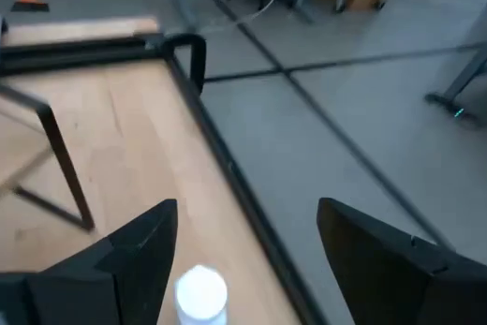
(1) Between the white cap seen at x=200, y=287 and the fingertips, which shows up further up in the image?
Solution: the fingertips
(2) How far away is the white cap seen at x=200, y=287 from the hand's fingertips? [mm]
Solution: 149 mm
